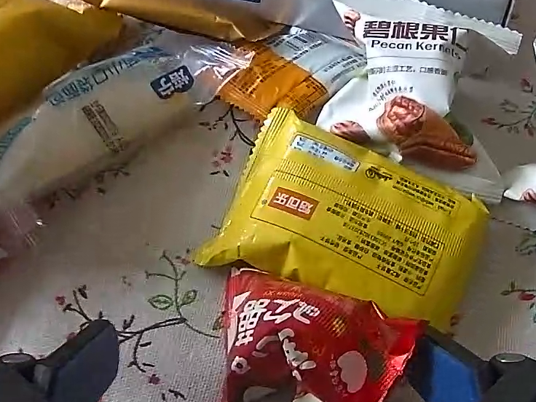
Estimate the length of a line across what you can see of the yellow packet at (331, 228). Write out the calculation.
True size ≈ 8.5 cm
Edges: (237, 184), (463, 291)
Apparent size = √((463 − 237)² + (291 − 184)²) = 250 px
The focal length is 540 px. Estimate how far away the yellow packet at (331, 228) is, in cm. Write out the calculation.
Distance from the camera = focal length × true size ÷ apparent size = 540 × 8.5 ÷ 250 = 18.4 cm
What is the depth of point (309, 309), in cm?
13.7
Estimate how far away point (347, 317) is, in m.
0.136
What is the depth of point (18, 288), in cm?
18.3
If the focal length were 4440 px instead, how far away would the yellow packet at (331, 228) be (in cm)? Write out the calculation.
Distance from the camera = focal length × true size ÷ apparent size = 4440 × 8.5 ÷ 250 = 151.0 cm
